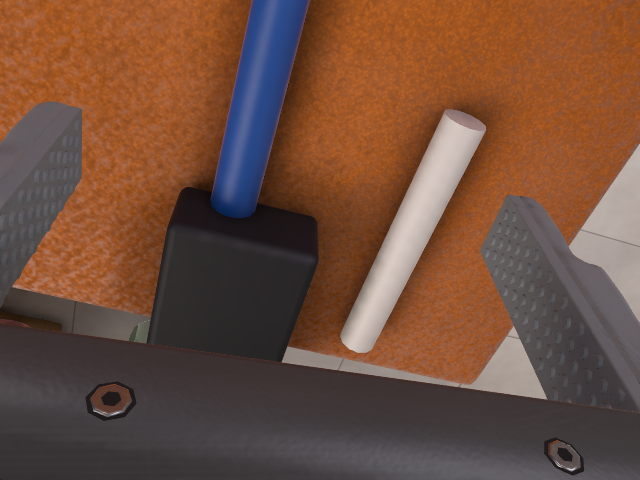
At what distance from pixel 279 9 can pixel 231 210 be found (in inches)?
4.63

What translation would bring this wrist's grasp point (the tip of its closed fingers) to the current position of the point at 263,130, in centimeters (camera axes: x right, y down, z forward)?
(-2.5, -4.5, 16.0)

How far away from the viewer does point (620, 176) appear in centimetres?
120.9

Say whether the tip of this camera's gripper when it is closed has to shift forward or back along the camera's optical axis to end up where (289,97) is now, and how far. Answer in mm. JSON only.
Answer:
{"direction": "forward", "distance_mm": 177}

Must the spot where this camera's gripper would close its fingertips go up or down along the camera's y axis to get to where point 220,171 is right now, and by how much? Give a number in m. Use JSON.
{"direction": "up", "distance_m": 0.025}

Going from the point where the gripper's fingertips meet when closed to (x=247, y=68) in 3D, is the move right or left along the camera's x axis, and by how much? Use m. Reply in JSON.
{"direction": "left", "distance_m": 0.032}

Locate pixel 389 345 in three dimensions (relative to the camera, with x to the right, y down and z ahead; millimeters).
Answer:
(54, 82, 443)

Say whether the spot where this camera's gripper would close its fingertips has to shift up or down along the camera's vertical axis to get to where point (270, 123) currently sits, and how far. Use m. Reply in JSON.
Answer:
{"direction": "up", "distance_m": 0.049}

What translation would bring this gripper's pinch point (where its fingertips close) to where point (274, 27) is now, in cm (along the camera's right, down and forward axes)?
(-1.7, -9.0, 12.8)

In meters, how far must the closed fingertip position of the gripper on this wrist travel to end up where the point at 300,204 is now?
0.218

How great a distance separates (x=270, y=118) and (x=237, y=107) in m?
0.018

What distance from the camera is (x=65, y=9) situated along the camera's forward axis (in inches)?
11.78

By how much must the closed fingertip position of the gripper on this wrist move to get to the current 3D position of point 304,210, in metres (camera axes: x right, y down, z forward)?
(-0.005, -0.005, 0.220)

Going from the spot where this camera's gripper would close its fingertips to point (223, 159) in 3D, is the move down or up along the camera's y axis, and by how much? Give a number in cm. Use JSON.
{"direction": "up", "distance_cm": 3.1}

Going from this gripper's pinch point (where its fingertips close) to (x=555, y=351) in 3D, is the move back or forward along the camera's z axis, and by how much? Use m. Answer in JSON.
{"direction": "back", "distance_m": 0.030}

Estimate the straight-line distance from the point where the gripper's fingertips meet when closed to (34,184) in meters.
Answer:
0.064

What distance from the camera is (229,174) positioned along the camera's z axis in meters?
0.327

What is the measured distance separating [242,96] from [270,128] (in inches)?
0.93

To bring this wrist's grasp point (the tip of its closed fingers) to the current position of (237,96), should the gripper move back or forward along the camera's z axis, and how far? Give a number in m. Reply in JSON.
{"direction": "forward", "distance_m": 0.153}

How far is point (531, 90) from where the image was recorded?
0.330 metres
